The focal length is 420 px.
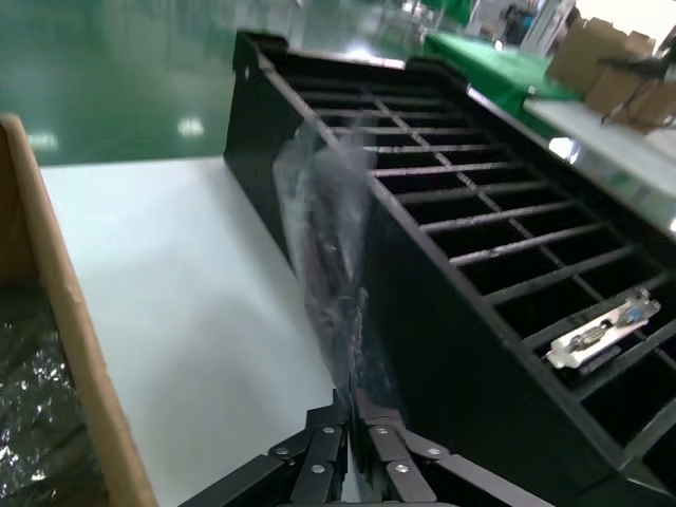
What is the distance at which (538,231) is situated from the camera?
426mm

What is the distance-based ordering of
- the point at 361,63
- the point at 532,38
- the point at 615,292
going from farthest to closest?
the point at 532,38
the point at 361,63
the point at 615,292

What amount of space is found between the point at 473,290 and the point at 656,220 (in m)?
0.319

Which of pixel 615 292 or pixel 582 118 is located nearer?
pixel 615 292

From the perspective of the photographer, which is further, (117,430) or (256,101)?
(256,101)

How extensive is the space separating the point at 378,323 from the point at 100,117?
193.5cm

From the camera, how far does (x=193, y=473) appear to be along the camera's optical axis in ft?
0.896

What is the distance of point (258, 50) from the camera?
420 millimetres

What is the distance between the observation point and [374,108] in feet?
1.670

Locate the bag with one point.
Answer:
[326,226]

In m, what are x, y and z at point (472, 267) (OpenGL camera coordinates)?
(0.109, -0.013, -0.327)

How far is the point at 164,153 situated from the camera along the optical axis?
1739 millimetres

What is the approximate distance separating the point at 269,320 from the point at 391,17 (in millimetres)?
6018

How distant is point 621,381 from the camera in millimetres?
304

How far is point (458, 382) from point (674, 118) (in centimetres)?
186.7

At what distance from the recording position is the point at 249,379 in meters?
0.334

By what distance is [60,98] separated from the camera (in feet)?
5.984

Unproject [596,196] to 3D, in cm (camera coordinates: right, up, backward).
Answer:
(29.5, 6.2, -46.4)
